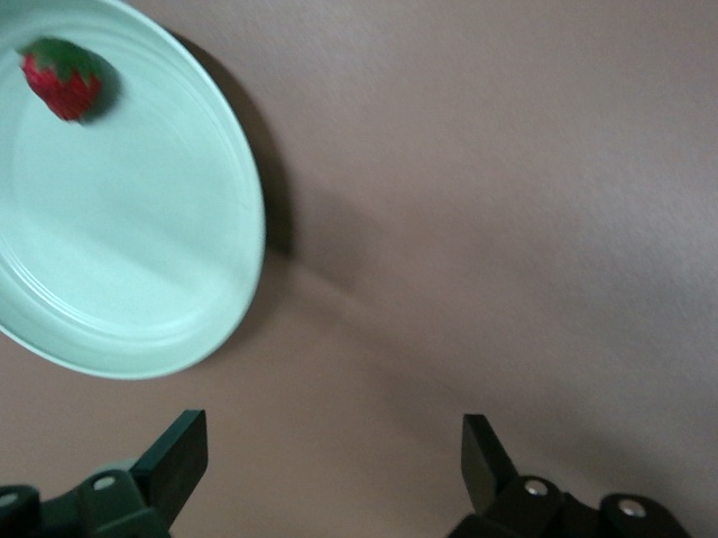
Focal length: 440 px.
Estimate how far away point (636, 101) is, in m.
0.191
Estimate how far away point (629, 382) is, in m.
0.235
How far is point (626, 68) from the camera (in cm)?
18.7
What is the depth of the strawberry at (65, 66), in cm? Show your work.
True span: about 3.0 cm
Edge pixels: (38, 95), (83, 49)
Span in the image = sqrt((83 - 38)^2 + (95 - 49)^2) = 64 px
Distance = focal length * true span / span in the image = 440 * 3.0 / 64 = 20.6 cm
